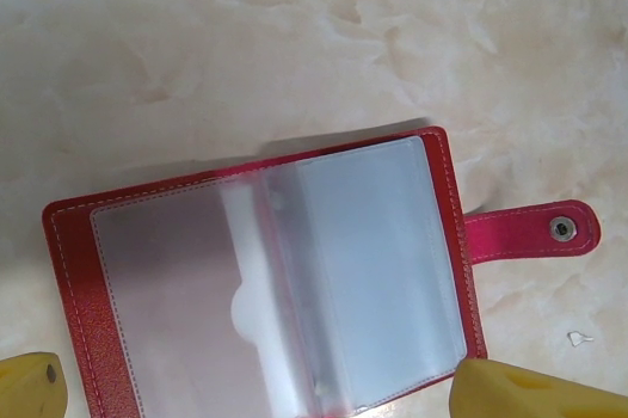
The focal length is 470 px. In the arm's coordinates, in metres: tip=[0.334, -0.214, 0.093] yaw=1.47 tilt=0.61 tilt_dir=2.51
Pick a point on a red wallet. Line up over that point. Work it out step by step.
Red wallet: at (253, 305)
Spot straight below the gripper: (190, 320)
Gap right in the image ≈ 0.023 m
Gap up in the image ≈ 0.004 m
Image right, in the arm's axes = (cos(yaw), sin(yaw)) = (cos(1.47), sin(1.47)) = (0.101, 0.995)
Image up, in the arm's axes = (-sin(yaw), cos(yaw)) = (-0.995, 0.101)
Move = gap right · image right + gap up · image up = 0.023 · (0.101, 0.995) + 0.004 · (-0.995, 0.101) = (-0.002, 0.023) m
Goal = tip + move = (0.334, -0.214) + (-0.002, 0.023) = (0.332, -0.191) m
Length of the move = √((-0.002)² + 0.023²) = 0.023 m
Already lined up (within 0.02 m)? 0.023 ≥ 0.02, so no
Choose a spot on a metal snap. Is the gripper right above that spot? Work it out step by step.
Metal snap: at (564, 231)
Spot straight below the gripper: (190, 320)
Gap right in the image ≈ 0.138 m
Gap up in the image ≈ 0.032 m
Image right, in the arm's axes = (cos(yaw), sin(yaw)) = (cos(1.47), sin(1.47)) = (0.101, 0.995)
Image up, in the arm's axes = (-sin(yaw), cos(yaw)) = (-0.995, 0.101)
Move = gap right · image right + gap up · image up = 0.138 · (0.101, 0.995) + 0.032 · (-0.995, 0.101) = (-0.018, 0.141) m
Goal = tip + move = (0.334, -0.214) + (-0.018, 0.141) = (0.316, -0.073) m
Length of the move = √((-0.018)² + 0.141²) = 0.142 m
Lined up (within 0.02 m)? 0.142 ≥ 0.02, so no
